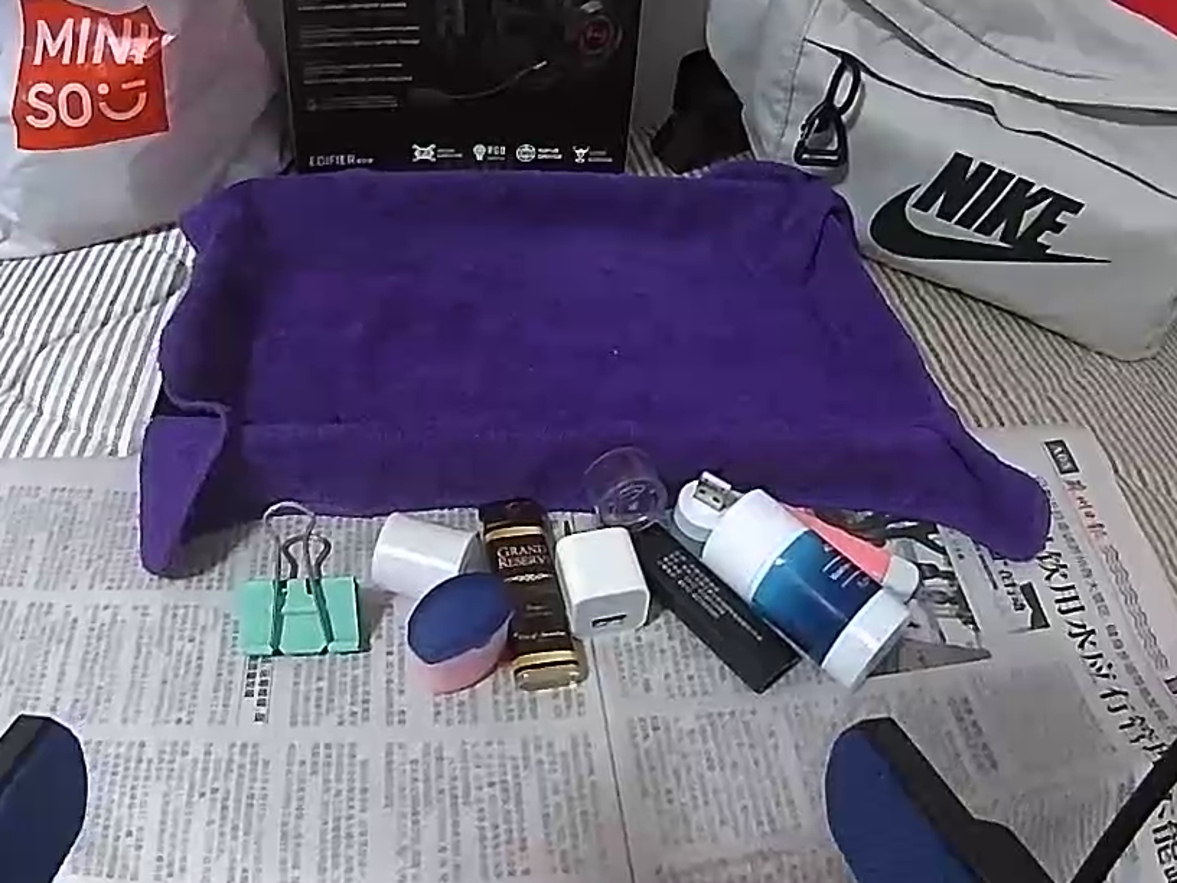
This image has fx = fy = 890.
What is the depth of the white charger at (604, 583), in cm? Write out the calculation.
Actual size ≈ 3.7 cm
Edges: (592, 530), (616, 633)
Size in pixels = sqrt((616 - 592)^2 + (633 - 530)^2) = 106 px
Depth = focal length * actual size / size in pixels = 890 * 3.7 / 106 = 31.1 cm
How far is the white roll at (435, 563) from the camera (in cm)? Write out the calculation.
Actual size ≈ 3.3 cm
Edges: (376, 548), (468, 572)
Size in pixels = sqrt((468 - 376)^2 + (572 - 548)^2) = 95 px
Depth = focal length * actual size / size in pixels = 890 * 3.3 / 95 = 30.9 cm
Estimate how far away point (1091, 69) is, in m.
0.38
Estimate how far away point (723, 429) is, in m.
0.33
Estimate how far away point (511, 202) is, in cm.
46.8
